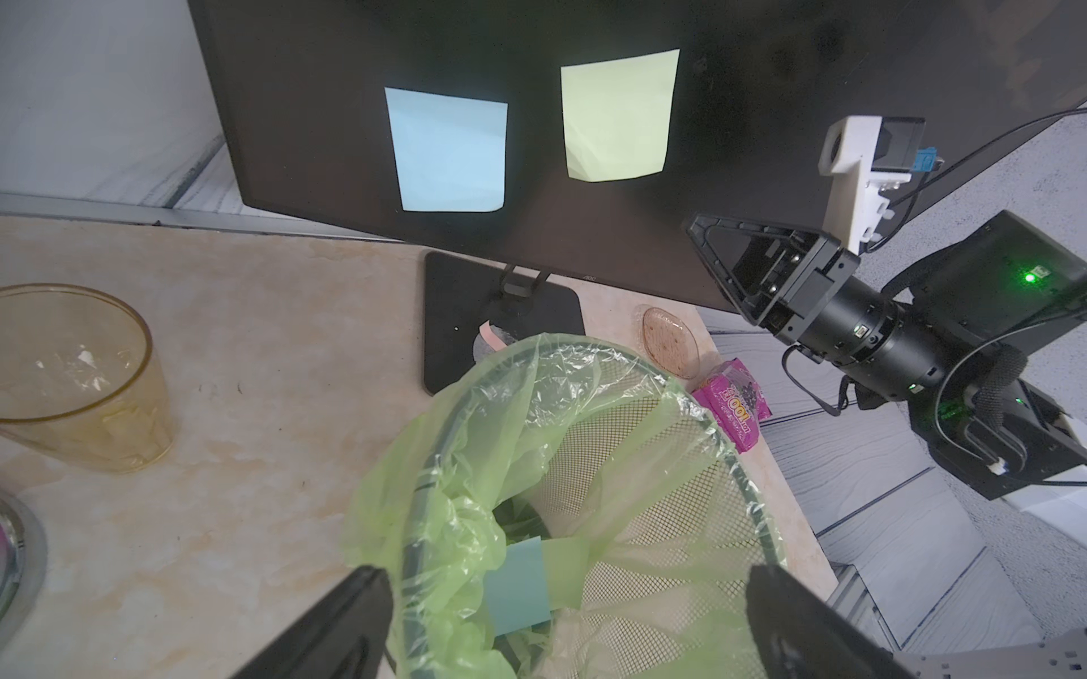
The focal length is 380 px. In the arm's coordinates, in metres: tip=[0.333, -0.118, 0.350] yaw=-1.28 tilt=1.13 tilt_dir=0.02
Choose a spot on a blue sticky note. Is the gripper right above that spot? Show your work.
Blue sticky note: pixel (447, 130)
Where the gripper would land: (453, 588)
Gap right in the image ≈ -0.047 m
Gap up in the image ≈ 0.247 m
Image right, in the arm's axes = (cos(yaw), sin(yaw)) = (cos(-1.28), sin(-1.28)) = (0.287, -0.958)
Image up, in the arm's axes = (-sin(yaw), cos(yaw)) = (0.958, 0.287)
Move = gap right · image right + gap up · image up = -0.047 · (0.287, -0.958) + 0.247 · (0.958, 0.287) = (0.223, 0.116) m
New position = tip + move = (0.333, -0.118) + (0.223, 0.116) = (0.556, -0.002) m
Distance to move = √(0.223² + 0.116²) = 0.251 m
Lined up (within 0.02 m)? 0.251 ≥ 0.02, so no
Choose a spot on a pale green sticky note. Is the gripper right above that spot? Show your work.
Pale green sticky note: pixel (617, 95)
Where the gripper would land: (453, 588)
Gap right in the image ≈ 0.044 m
Gap up in the image ≈ 0.257 m
Image right, in the arm's axes = (cos(yaw), sin(yaw)) = (cos(-1.28), sin(-1.28)) = (0.287, -0.958)
Image up, in the arm's axes = (-sin(yaw), cos(yaw)) = (0.958, 0.287)
Move = gap right · image right + gap up · image up = 0.044 · (0.287, -0.958) + 0.257 · (0.958, 0.287) = (0.259, 0.032) m
New position = tip + move = (0.333, -0.118) + (0.259, 0.032) = (0.592, -0.086) m
Distance to move = √(0.259² + 0.032²) = 0.261 m
Lined up (within 0.02 m)? 0.261 ≥ 0.02, so no
